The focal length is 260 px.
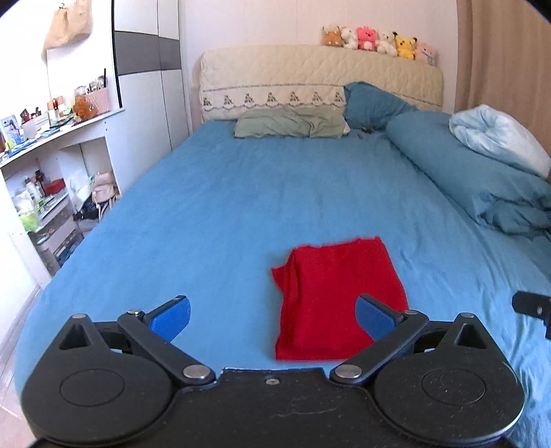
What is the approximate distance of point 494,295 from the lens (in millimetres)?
413

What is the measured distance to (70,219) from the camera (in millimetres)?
984

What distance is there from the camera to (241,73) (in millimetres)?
1504

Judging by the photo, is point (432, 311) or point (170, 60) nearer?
point (432, 311)

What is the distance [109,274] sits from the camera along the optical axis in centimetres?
50.1

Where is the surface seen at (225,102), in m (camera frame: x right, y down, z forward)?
(-0.357, -0.937, 1.586)

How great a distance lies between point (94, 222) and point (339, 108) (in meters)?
1.631

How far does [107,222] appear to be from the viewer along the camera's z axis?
2.184 ft

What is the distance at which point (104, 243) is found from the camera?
23.08 inches

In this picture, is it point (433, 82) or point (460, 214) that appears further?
point (433, 82)

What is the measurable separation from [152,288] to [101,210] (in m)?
0.865

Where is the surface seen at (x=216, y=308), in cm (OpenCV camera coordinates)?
(-11.0, 12.8, 44.2)

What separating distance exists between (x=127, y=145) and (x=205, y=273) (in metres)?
0.974

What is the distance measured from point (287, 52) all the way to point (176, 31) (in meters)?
0.935

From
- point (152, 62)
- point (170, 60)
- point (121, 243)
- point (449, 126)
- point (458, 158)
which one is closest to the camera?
point (121, 243)

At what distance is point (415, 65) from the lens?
4.460 ft

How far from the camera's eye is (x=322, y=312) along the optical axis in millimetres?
427

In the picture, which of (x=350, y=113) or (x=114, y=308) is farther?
(x=350, y=113)

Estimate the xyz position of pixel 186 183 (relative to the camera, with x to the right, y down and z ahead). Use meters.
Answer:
(-0.326, -0.193, 0.868)

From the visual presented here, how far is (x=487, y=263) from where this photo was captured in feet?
1.622

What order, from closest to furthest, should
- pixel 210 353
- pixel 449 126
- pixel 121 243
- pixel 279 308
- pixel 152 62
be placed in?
pixel 210 353 → pixel 279 308 → pixel 121 243 → pixel 449 126 → pixel 152 62

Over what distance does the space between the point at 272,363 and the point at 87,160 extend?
1.342m

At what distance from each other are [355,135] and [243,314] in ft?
4.188
